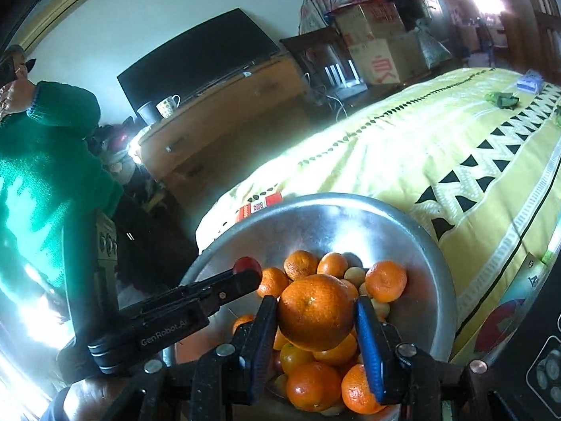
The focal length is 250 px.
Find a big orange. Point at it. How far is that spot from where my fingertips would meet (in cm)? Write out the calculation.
Where the fingertips would meet: pixel (314, 313), depth ≈ 12.9 cm
Big orange: pixel (315, 313), depth ≈ 10.5 cm
Ahead = object depth - fingertip depth = 10.5 - 12.9 = -2.4 cm
Right of the fingertips ≈ 0.1 cm
Down from the fingertips ≈ -0.7 cm
Straight-line distance = √(ahead² + right² + down²) = √((-2.4)² + 0.1² + (-0.7)²) = 2.5 cm
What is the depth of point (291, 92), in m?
0.938
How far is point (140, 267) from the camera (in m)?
0.544
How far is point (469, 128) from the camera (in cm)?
42.5
